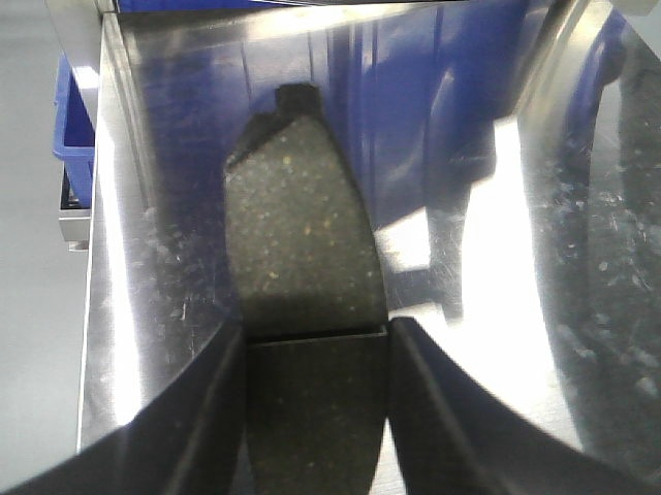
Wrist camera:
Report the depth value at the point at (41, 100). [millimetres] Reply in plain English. The picture puts the point at (41, 100) at a depth of 1557 mm.
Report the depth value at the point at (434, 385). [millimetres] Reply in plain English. The picture puts the point at (434, 385) at a depth of 85 mm.
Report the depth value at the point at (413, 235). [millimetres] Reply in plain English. The picture puts the point at (413, 235) at a depth of 404 mm.
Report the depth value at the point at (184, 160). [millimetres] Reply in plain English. The picture puts the point at (184, 160) at a depth of 435 mm.
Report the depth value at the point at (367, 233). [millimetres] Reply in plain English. The picture puts the point at (367, 233) at a depth of 111 mm.
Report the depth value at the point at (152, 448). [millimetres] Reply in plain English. The picture puts the point at (152, 448) at a depth of 69 mm.
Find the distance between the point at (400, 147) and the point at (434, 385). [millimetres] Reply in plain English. Between the point at (400, 147) and the point at (434, 385), the distance is 396 mm.
